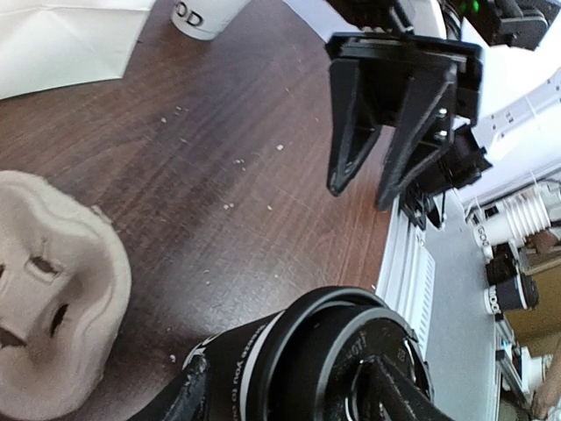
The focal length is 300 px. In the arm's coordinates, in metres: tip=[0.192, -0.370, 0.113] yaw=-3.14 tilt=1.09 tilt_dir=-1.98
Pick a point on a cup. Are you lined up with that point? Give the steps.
Cup: pixel (202, 19)
Going straight down, the gripper lands at: (291, 372)
Gap right in the image ≈ -0.070 m
Gap up in the image ≈ 0.314 m
Image right, in the arm's axes = (cos(yaw), sin(yaw)) = (cos(-3.14), sin(-3.14)) = (-1.000, -0.002)
Image up, in the arm's axes = (-sin(yaw), cos(yaw)) = (0.002, -1.000)
Move = gap right × image right + gap up × image up = -0.070 × (-1.000, -0.002) + 0.314 × (0.002, -1.000) = (0.071, -0.314) m
New position = tip + move = (0.192, -0.370) + (0.071, -0.314) = (0.263, -0.684) m
Length of the move = √(0.071² + (-0.314)²) = 0.322 m
Lined up (within 0.02 m)? 0.322 ≥ 0.02, so no
